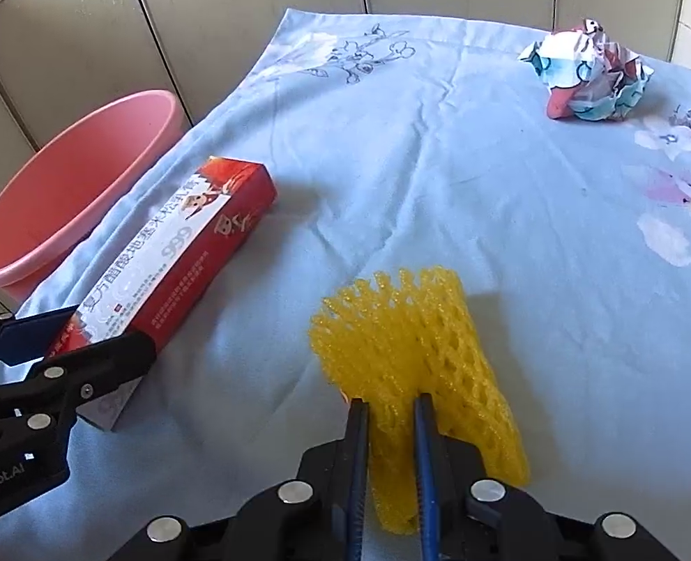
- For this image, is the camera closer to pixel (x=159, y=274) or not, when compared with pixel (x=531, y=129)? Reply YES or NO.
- YES
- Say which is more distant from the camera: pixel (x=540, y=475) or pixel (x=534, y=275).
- Pixel (x=534, y=275)
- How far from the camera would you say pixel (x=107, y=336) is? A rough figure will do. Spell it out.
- Fifteen centimetres
